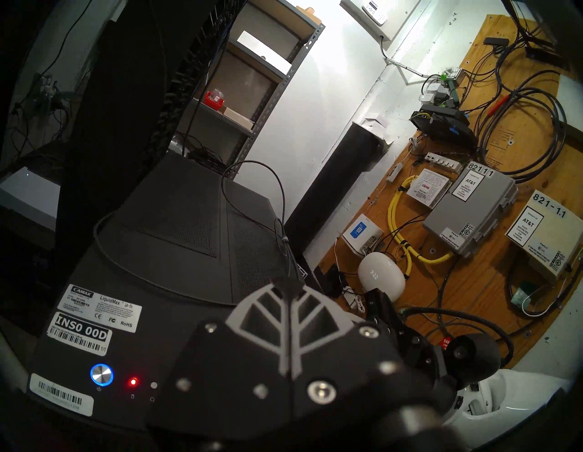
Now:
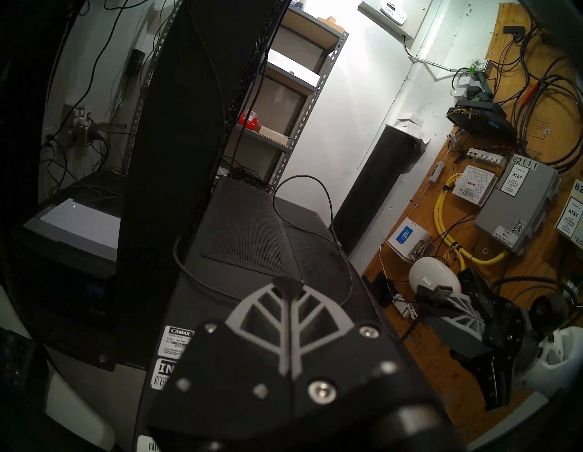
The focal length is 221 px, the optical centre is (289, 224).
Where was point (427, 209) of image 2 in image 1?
[382, 208]
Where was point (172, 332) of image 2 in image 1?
[73, 290]
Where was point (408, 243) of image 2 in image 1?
[361, 238]
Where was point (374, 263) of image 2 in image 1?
[329, 256]
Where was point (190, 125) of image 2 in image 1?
[132, 94]
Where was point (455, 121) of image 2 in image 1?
[418, 125]
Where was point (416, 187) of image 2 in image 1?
[374, 186]
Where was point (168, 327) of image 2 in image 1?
[71, 286]
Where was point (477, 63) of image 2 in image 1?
[450, 71]
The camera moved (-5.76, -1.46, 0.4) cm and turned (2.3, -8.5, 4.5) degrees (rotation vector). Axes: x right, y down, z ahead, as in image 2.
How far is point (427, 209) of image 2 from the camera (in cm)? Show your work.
Same point in image 1: (382, 208)
Lens distortion: too large to triangulate
Estimated depth ≈ 129.5 cm
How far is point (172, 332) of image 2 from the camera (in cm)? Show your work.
Same point in image 1: (73, 290)
Lens distortion: too large to triangulate
Estimated depth ≈ 17.9 cm
